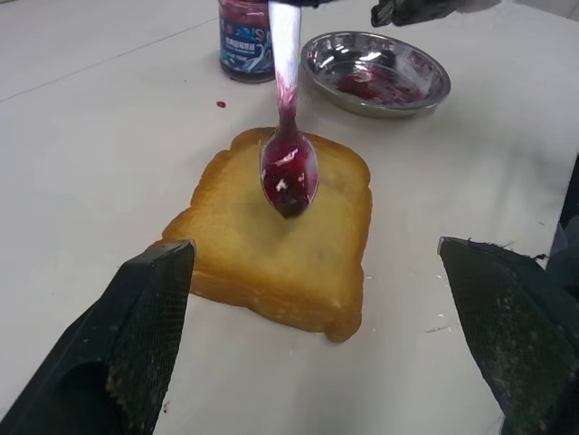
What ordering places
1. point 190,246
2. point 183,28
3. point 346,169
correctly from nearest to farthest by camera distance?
point 190,246 < point 346,169 < point 183,28

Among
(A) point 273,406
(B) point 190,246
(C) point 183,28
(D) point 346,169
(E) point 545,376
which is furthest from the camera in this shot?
(C) point 183,28

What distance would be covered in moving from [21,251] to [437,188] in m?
0.270

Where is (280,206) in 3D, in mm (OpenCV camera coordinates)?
(-3, -6, 179)

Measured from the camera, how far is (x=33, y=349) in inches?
6.49

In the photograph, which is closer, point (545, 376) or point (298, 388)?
point (545, 376)

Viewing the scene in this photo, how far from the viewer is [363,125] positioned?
12.14 inches

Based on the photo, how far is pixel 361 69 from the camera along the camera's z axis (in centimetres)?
36.4

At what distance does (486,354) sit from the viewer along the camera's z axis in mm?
80

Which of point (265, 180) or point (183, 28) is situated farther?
point (183, 28)

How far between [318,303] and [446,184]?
0.158 m

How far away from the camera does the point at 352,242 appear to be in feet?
0.673

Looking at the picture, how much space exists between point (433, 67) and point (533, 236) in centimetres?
18.6

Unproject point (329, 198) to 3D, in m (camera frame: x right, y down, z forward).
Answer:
(0.026, -0.012, 0.224)

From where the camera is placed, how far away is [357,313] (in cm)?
18.0

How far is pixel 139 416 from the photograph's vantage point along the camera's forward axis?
0.065 m

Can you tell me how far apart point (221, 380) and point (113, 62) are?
0.985 ft

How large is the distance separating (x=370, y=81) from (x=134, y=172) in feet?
0.780

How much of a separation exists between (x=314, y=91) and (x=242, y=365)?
252mm

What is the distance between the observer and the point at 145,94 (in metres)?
0.301

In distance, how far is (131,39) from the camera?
35.7cm

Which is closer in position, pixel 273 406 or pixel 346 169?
pixel 273 406

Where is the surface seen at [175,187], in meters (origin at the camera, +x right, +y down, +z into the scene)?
(-0.074, -0.021, 0.239)
